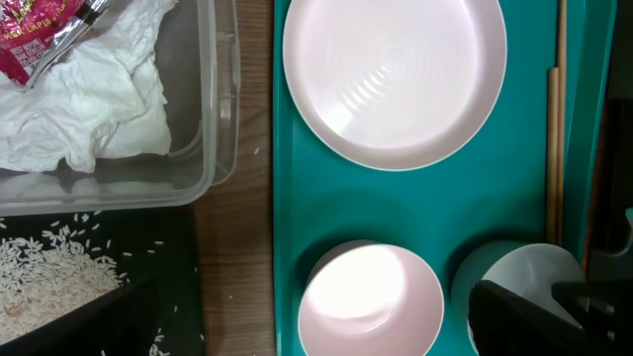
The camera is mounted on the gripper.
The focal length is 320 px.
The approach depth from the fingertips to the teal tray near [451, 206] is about 191 mm.
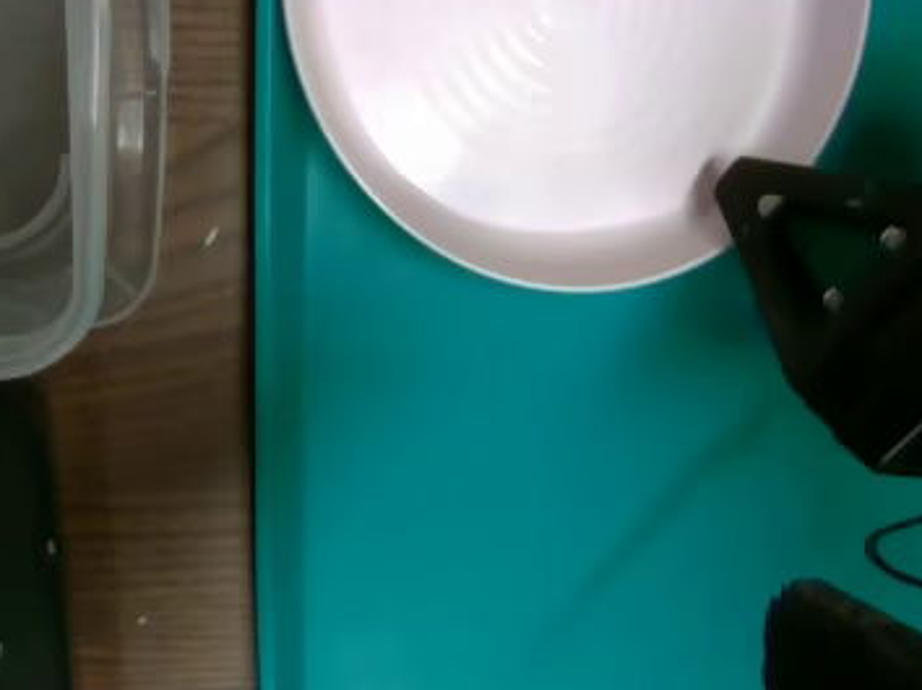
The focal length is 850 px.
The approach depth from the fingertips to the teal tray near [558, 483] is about 172 mm.
